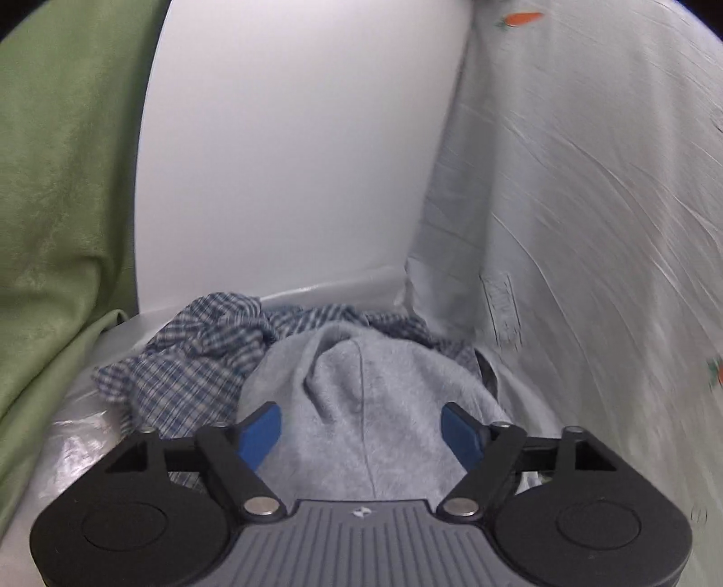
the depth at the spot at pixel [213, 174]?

28.3cm.

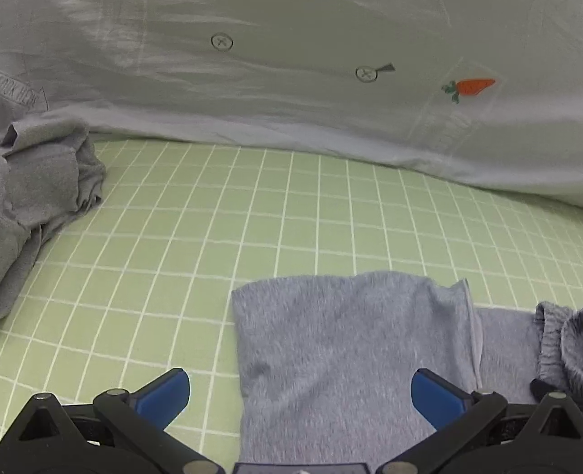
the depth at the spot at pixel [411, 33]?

33.5cm.

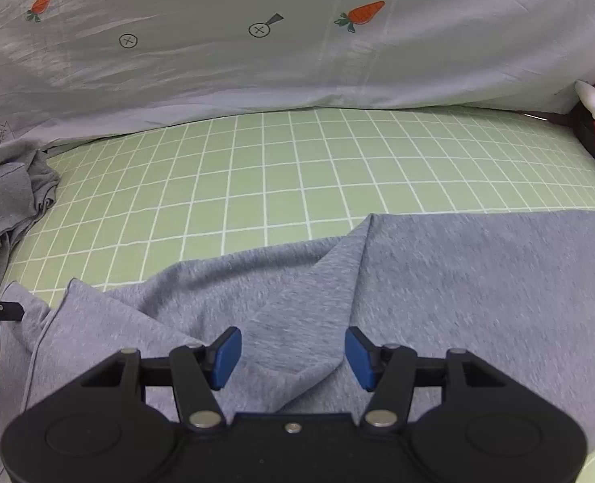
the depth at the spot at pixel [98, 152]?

39.4cm.

